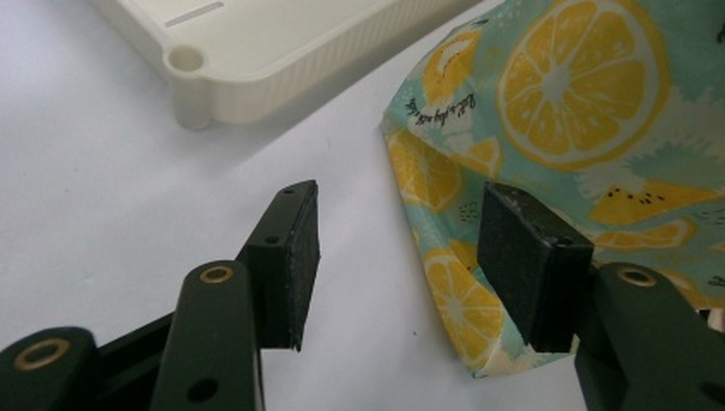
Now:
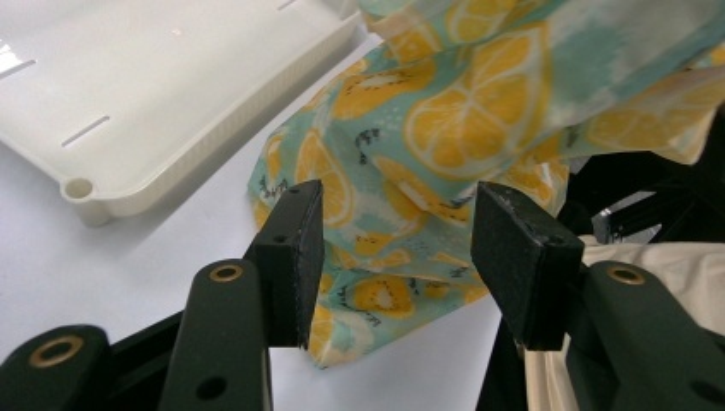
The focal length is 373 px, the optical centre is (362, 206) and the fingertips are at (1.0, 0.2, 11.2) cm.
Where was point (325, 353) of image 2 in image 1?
[492, 356]
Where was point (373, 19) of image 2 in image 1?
out of view
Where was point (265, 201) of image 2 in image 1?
[415, 128]
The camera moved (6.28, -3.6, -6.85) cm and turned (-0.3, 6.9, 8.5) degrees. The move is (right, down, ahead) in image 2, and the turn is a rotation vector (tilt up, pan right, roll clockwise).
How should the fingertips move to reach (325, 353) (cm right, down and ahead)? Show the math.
In image 1: (492, 356)
Lens distortion: small
Corrected for the turn = (492, 356) rotated by (0.3, -6.9, -8.5) degrees = (463, 332)
Disparity in x = 463 − 325 = 138 px
Pixels from centre = 463 − 362 = 101 px
Depth = (focal length × move right − pixels from centre × move ahead) / disparity = (373 × 6.28 − 101 × (-6.85)) / 138 = (2342.44 − (-691.85)) / 138 = 3034.29 / 138 = 22.0 cm
Right of the camera = (x − centre x) × depth / focal length = (325 − 362) × 22.0 / 373 = -2.2 cm
Down from the camera = (y − centre y) × depth / focal length = (353 − 206) × 22.0 / 373 = 8.7 cm
Offset = (right, down, depth) − fingertips = (-2.2, 8.7, 22.0) − (1.0, 0.2, 11.2) = (-3.2, 8.5, 10.8) cm
Is that point where the fingertips would close? no
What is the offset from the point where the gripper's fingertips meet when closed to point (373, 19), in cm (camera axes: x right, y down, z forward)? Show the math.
In image 1: out of view, so can't triangulate
Depth by eye ≈ 13.8 cm
Right of the camera = (x − centre x) × depth / focal length = (373 − 362) × 13.8 / 373 = 0.4 cm
Down from the camera = (y − centre y) × depth / focal length = (19 − 206) × 13.8 / 373 = -6.9 cm
Offset = (right, down, depth) − fingertips = (0.4, -6.9, 13.8) − (1.0, 0.2, 11.2) = (-0.6, -7.1, 2.6) cm
Is that point where the fingertips would close? no
